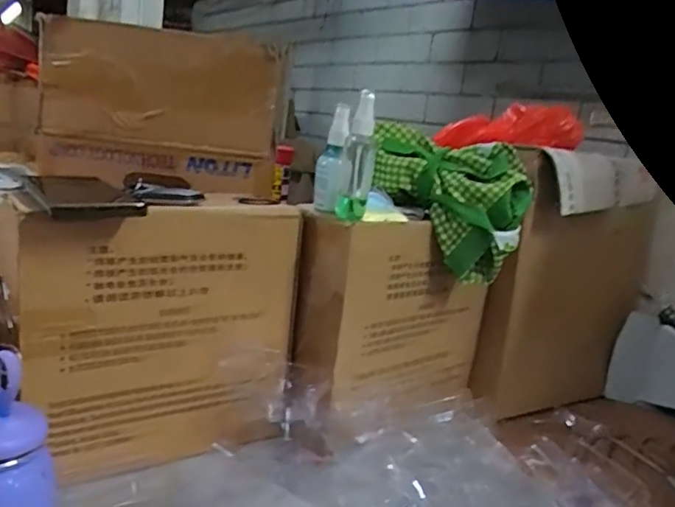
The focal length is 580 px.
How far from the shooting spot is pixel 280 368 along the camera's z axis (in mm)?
626

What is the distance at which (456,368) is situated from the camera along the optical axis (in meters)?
0.797

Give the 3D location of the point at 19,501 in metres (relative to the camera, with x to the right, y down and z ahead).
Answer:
(-0.211, 0.164, 0.382)

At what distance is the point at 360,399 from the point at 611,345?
1.709 ft

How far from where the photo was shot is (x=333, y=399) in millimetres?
632

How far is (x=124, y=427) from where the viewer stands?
58.1 centimetres

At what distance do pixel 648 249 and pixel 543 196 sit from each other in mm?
318

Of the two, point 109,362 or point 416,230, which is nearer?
point 109,362

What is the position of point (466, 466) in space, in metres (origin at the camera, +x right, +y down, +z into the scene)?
(0.131, 0.217, 0.584)

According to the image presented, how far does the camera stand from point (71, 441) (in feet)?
1.823

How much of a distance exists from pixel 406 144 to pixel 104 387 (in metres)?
0.457

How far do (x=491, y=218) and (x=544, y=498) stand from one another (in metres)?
0.298

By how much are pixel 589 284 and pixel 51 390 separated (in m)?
0.756

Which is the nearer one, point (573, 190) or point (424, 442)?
point (424, 442)

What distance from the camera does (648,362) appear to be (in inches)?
36.64

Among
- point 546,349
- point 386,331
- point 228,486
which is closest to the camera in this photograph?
point 228,486

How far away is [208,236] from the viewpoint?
581 mm

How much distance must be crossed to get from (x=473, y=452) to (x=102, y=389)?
1.244ft

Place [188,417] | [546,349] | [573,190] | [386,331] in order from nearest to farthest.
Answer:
[188,417]
[386,331]
[573,190]
[546,349]

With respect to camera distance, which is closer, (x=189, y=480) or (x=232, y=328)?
(x=189, y=480)

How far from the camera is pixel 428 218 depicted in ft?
2.322

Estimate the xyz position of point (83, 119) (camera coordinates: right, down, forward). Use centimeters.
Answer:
(-39.0, -20.7, 88.3)

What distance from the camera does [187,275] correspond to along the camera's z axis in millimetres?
582
